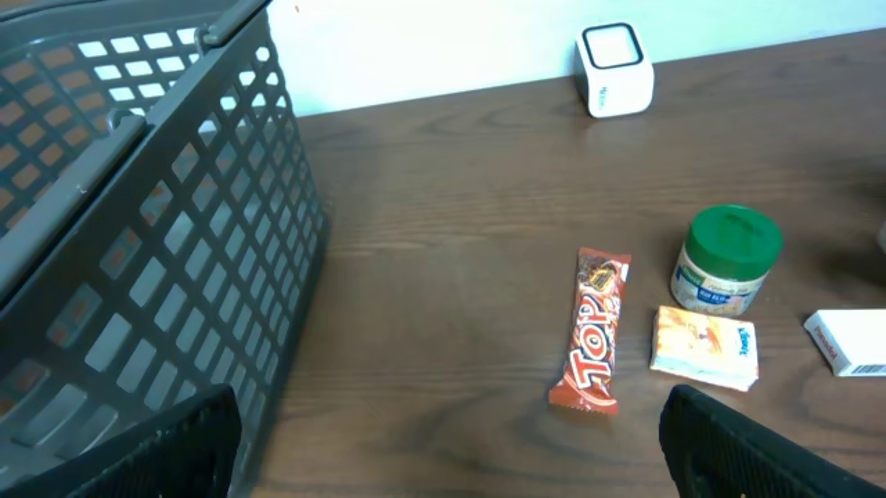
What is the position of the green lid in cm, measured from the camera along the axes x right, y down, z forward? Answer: (23.2, -0.8, 35.9)
